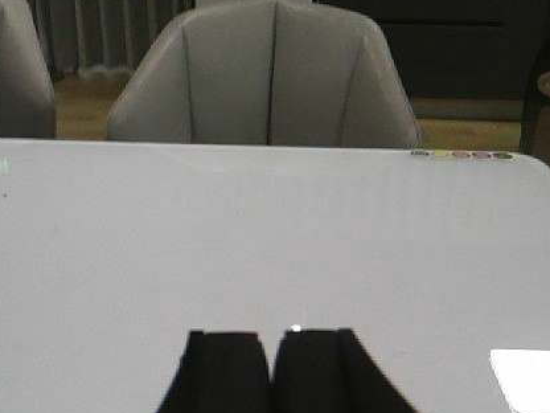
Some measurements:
The spot at (x=349, y=163) is at a depth of 85.9 centimetres.
Depth comparison of the spot at (x=373, y=252) and the spot at (x=140, y=69): the farther is the spot at (x=140, y=69).
The spot at (x=530, y=264) appears at a camera distance of 63.8 centimetres.
distance from the spot at (x=179, y=228) to the spot at (x=140, y=69) is roughly 42.8 centimetres
The distance from the camera to the spot at (x=179, y=228) is 68.1 centimetres.
The distance between the lens and the spot at (x=385, y=223) is 70.7 centimetres.
